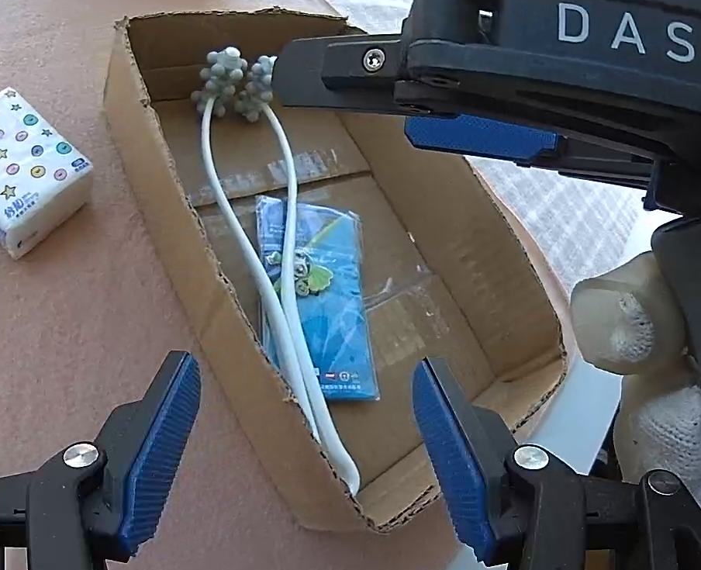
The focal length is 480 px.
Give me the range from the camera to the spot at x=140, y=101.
Maybe 18 centimeters.
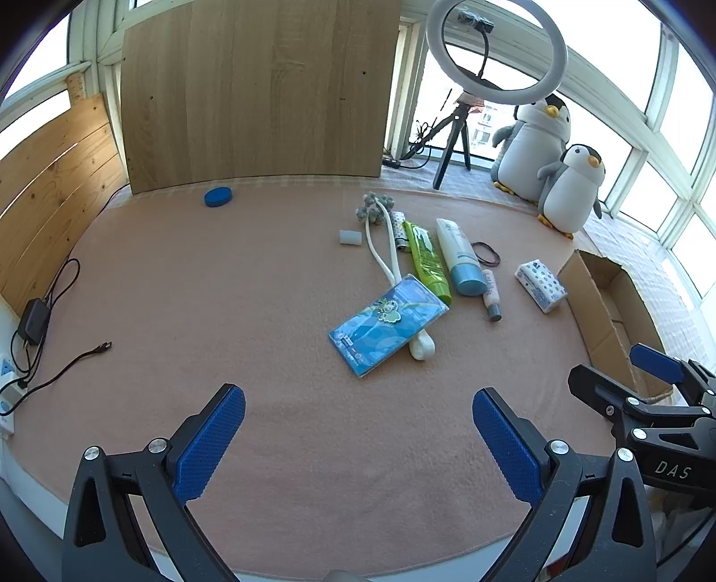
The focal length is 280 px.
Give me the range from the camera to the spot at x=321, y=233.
Maybe 37 centimeters.
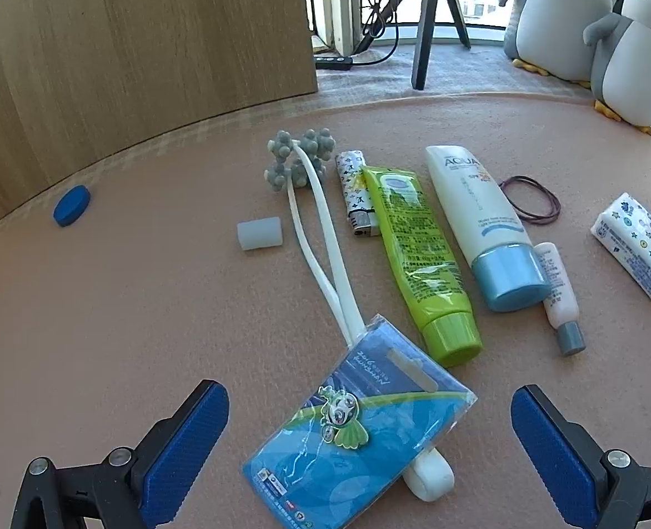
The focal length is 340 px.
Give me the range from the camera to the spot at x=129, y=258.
Maybe 25 centimeters.
